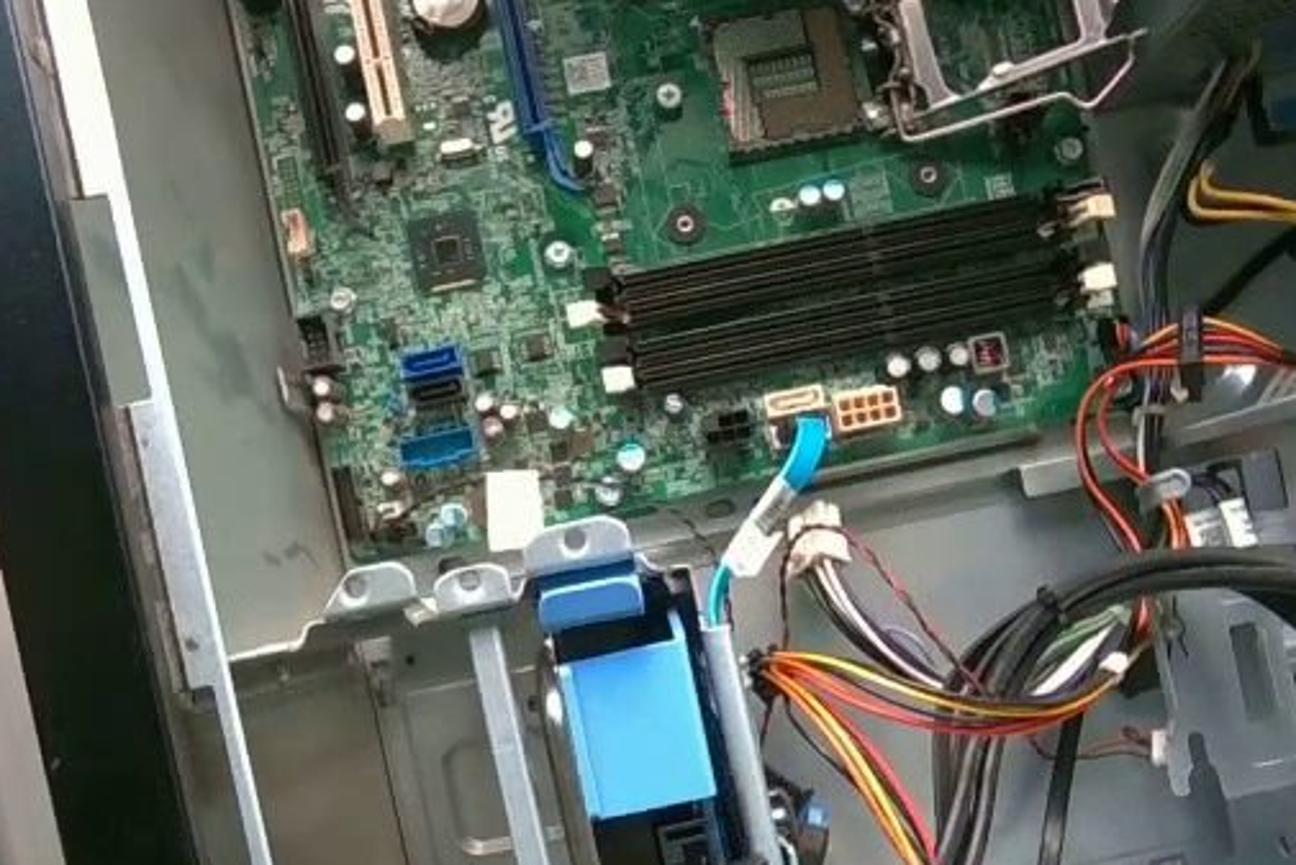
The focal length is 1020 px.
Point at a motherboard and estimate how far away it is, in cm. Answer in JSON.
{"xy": [624, 211], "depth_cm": 30.3}
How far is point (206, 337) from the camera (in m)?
0.239
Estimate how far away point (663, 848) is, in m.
0.168
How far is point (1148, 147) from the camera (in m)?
0.315
